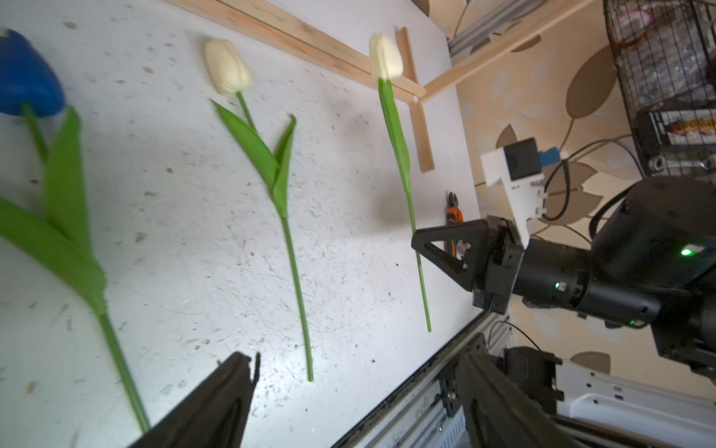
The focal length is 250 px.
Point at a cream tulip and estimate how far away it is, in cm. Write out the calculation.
Location: (229, 73)
Opposite edges: (209, 74), (239, 58)
Apparent size = sqrt((239 - 209)**2 + (74 - 58)**2) = 34 px
Real size ~ 3.2 cm
Distance = focal length * real size / apparent size = 250 * 3.2 / 34 = 23.5 cm
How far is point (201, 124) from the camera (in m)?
0.231
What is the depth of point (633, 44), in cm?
43.5
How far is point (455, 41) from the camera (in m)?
0.748
